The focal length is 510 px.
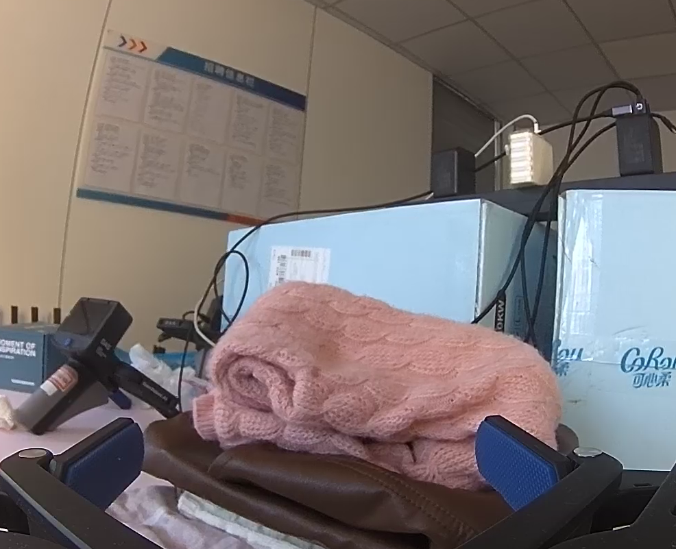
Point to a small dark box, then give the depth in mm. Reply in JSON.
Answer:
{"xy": [18, 357], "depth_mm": 652}

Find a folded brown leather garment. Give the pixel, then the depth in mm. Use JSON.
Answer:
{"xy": [344, 497], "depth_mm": 232}

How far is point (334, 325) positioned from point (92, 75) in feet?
6.834

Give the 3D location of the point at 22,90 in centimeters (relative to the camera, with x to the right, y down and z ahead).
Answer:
(-125.9, -76.3, 168.4)

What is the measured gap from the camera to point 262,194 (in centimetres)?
252.4

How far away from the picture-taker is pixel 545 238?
0.441m

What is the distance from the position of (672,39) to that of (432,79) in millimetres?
1762

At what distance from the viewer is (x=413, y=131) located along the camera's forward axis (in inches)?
132.05

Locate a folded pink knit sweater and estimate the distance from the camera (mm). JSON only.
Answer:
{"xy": [378, 381], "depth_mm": 270}

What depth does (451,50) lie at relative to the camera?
10.331 ft

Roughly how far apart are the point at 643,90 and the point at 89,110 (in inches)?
141.71

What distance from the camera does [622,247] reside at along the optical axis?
0.361 metres

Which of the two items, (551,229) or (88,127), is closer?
(551,229)

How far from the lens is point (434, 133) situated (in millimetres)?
3514

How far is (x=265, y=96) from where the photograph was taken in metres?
2.523

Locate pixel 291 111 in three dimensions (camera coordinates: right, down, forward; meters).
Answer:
(-0.245, -0.876, 2.643)

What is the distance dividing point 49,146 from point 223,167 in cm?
84.4

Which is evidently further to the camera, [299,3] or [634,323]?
[299,3]

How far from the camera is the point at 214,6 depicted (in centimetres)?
228.8

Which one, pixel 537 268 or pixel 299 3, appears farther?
pixel 299 3
